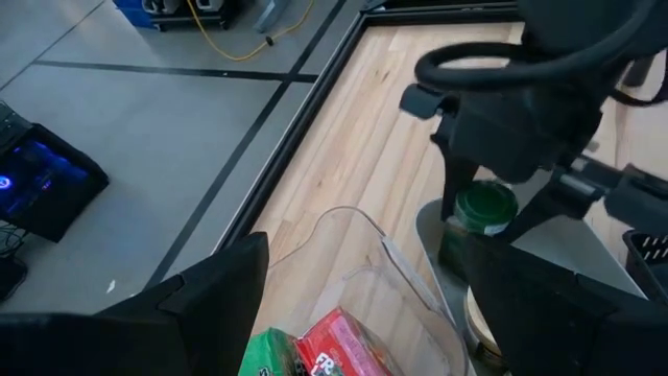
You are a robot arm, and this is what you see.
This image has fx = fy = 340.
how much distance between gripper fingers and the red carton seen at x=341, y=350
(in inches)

5.4

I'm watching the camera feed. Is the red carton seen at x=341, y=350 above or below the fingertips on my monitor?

below

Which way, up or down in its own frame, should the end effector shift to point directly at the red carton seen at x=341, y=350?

down

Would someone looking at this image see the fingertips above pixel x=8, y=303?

yes

